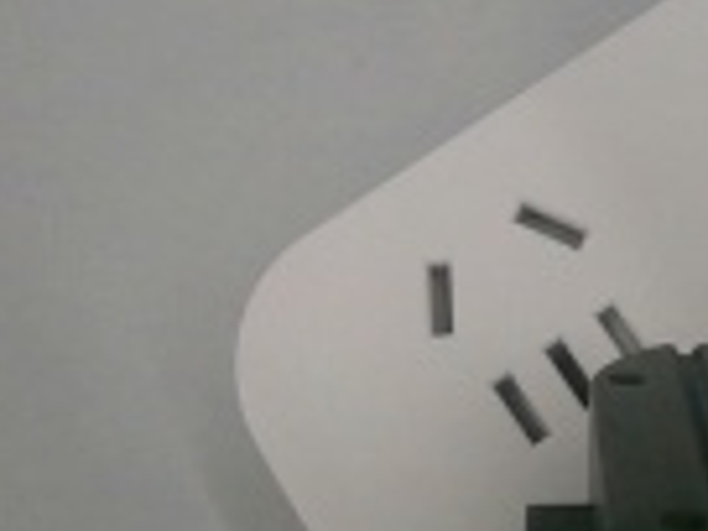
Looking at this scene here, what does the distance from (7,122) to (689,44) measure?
95mm

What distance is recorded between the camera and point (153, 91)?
0.164 meters

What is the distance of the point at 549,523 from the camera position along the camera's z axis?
8.7 cm

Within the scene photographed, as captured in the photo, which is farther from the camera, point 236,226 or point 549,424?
point 236,226

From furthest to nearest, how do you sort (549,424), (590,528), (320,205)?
(320,205), (549,424), (590,528)

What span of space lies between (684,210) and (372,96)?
0.056m

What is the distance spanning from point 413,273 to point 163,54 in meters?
0.063

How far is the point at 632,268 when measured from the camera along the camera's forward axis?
0.114 m

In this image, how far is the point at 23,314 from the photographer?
6.28 inches

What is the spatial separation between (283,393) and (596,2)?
0.074 m

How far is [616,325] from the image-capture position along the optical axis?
11.3 centimetres

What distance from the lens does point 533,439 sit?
0.369 feet

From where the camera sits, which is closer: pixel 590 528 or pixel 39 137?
pixel 590 528

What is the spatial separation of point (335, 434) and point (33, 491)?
55 millimetres

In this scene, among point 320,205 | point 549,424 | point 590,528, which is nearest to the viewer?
point 590,528

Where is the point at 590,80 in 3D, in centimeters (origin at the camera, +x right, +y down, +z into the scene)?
(2.5, -2.0, 12.0)

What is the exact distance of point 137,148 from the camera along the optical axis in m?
0.162

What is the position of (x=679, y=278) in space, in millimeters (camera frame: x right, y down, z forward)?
(33, 1, 113)

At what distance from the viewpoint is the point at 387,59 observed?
159mm

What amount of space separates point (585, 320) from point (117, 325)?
6.9 centimetres

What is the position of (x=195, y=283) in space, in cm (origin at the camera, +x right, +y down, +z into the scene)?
(-2.0, 0.3, 15.6)

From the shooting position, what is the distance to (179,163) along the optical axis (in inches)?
6.33
